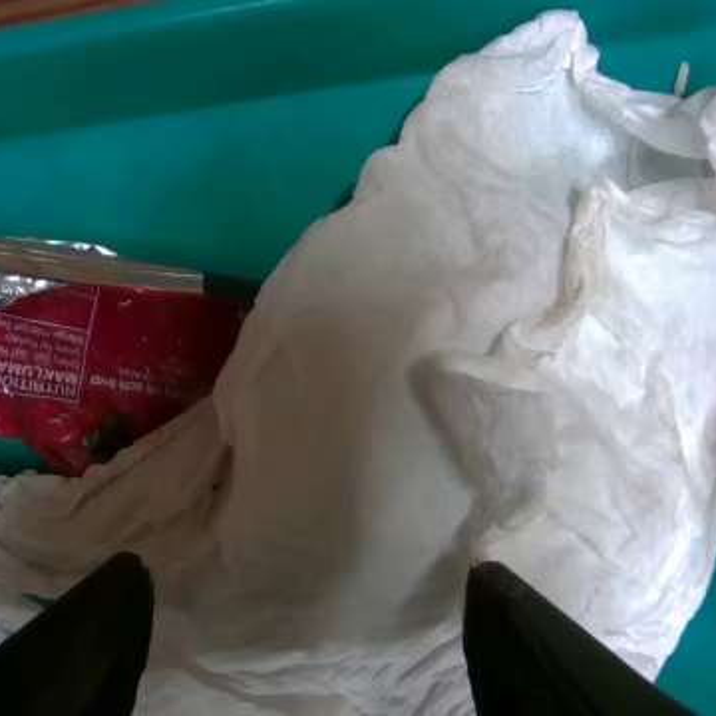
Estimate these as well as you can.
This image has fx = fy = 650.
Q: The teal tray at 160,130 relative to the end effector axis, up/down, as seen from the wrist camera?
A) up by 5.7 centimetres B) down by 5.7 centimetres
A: A)
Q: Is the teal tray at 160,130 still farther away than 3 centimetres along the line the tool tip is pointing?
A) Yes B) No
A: A)
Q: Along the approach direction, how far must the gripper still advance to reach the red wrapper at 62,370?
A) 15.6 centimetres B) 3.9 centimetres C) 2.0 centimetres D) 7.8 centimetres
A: C)
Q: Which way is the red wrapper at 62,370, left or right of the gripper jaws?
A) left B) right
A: A)
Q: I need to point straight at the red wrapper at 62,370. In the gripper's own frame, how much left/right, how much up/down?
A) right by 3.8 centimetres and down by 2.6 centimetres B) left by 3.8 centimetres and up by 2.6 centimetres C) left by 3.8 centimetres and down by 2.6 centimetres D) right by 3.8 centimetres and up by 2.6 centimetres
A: B)
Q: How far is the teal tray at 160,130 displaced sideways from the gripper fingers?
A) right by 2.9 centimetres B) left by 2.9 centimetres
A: B)
